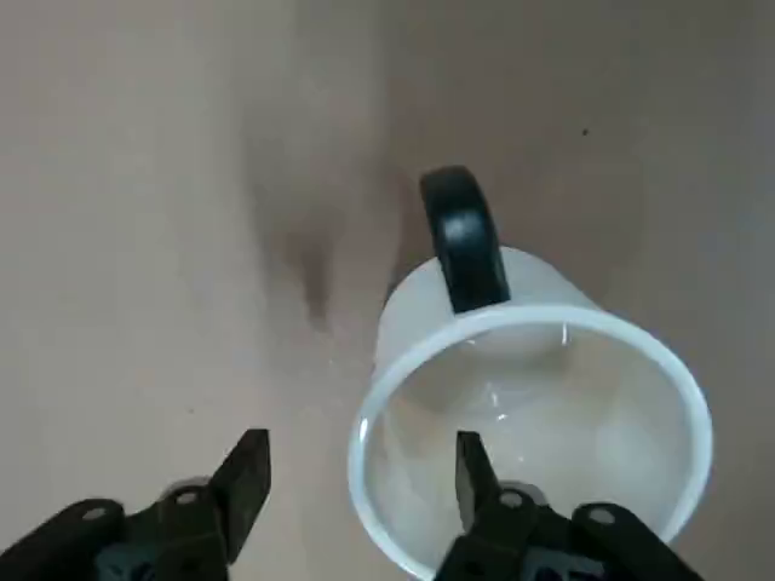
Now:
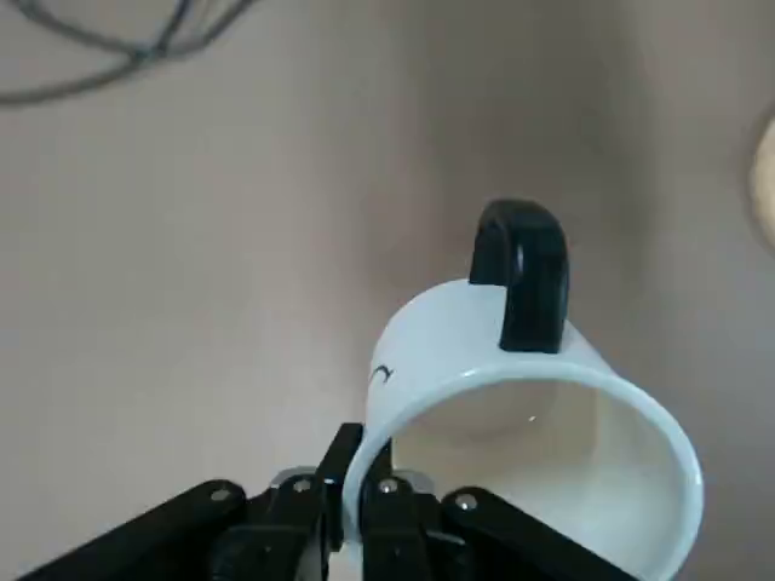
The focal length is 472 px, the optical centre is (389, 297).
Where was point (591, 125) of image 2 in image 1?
out of view
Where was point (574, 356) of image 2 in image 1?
moved
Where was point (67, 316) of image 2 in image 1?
out of view
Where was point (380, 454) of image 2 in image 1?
on the gripper
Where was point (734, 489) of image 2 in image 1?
out of view
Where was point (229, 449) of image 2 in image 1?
[201, 245]
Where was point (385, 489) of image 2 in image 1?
on the gripper
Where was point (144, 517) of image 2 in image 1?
on the gripper
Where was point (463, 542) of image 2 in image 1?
on the gripper
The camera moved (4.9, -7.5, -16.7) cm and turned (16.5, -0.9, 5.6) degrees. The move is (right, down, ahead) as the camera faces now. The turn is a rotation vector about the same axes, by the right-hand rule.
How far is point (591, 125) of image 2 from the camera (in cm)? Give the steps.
In image 1: out of view, so can't triangulate
Depth ~ 34.5 cm
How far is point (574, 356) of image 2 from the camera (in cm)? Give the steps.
In image 1: it moved, so can't triangulate
Depth ~ 11.5 cm
